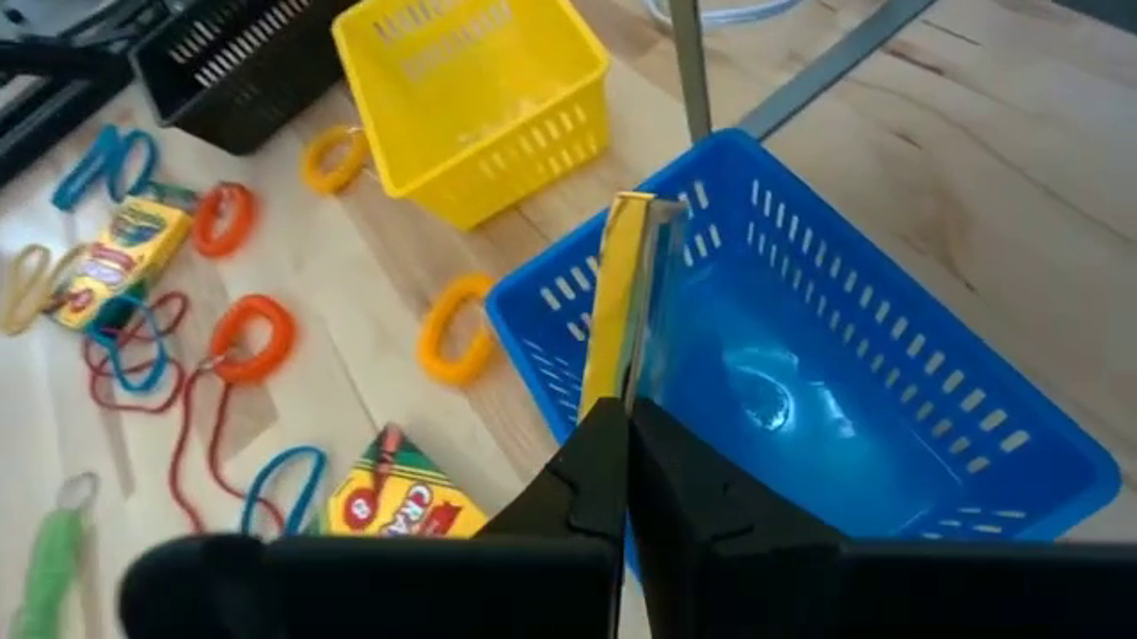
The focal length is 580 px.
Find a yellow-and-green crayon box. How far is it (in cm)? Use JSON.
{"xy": [132, 249], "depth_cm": 38.3}
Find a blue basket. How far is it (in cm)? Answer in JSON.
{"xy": [842, 389], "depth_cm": 21.6}
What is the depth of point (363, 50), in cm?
32.9
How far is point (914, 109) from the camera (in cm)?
25.3
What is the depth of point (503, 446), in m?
0.251
